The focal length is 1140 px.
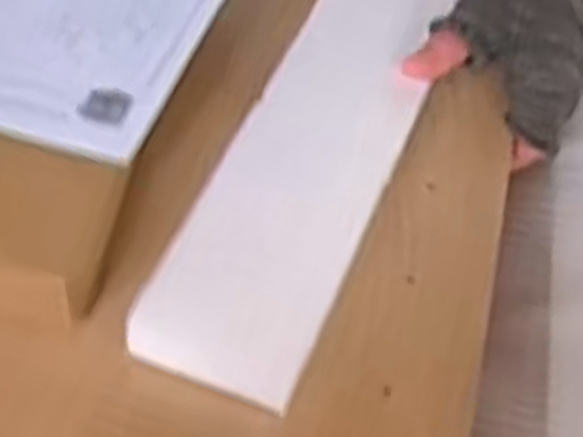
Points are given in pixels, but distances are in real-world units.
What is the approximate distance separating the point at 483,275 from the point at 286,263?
96 mm

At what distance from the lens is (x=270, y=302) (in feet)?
1.730

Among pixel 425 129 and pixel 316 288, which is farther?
pixel 425 129

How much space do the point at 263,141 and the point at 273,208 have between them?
0.037 m

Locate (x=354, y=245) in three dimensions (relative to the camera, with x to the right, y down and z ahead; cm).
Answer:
(3.1, 1.3, 55.7)

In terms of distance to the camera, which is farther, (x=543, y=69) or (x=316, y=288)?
(x=543, y=69)

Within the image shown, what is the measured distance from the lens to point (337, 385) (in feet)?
1.666

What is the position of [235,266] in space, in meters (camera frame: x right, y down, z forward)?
(-0.026, 0.023, 0.531)

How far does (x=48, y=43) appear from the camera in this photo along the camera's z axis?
22.37 inches

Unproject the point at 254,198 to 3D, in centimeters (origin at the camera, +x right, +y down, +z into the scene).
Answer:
(-1.8, -1.0, 55.3)

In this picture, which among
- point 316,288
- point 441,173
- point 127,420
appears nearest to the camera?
point 127,420

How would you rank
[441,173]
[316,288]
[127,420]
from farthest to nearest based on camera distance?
[441,173]
[316,288]
[127,420]

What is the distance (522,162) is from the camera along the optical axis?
615mm

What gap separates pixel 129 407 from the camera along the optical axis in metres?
0.486

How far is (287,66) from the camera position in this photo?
595mm

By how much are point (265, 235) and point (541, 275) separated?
0.163 metres

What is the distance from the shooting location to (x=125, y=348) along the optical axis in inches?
19.68

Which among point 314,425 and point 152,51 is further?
point 152,51

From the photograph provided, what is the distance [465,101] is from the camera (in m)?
0.632

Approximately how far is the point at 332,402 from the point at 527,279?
6.41 inches

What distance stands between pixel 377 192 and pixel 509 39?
0.392 feet

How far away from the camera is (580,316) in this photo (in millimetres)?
595

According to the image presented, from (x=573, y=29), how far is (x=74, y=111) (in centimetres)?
27.3
